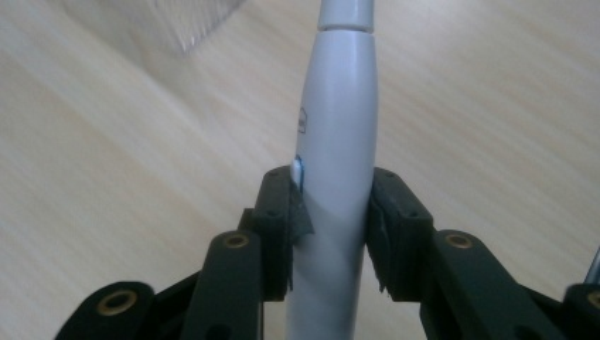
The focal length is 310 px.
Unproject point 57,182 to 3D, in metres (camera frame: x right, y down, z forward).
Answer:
(-0.160, 0.008, 0.202)

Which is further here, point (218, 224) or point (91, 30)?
point (91, 30)

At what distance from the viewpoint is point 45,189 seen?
0.656ft

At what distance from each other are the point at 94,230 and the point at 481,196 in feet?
0.86

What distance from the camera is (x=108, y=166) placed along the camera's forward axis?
8.14 inches

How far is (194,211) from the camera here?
0.661 feet

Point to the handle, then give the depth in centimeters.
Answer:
(338, 176), 8.4 centimeters

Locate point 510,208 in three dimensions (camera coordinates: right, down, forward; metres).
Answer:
(0.148, 0.028, 0.215)

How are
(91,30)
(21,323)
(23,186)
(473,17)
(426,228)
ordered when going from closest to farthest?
(426,228) < (21,323) < (23,186) < (91,30) < (473,17)

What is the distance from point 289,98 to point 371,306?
0.15m

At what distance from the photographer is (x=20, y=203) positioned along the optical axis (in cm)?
19.7

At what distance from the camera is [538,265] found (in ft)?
0.67

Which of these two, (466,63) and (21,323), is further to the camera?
(466,63)

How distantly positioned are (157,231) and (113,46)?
0.485ft

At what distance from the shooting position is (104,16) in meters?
0.24

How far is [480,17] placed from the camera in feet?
0.86

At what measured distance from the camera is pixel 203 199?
0.20 m

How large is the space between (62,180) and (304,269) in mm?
195
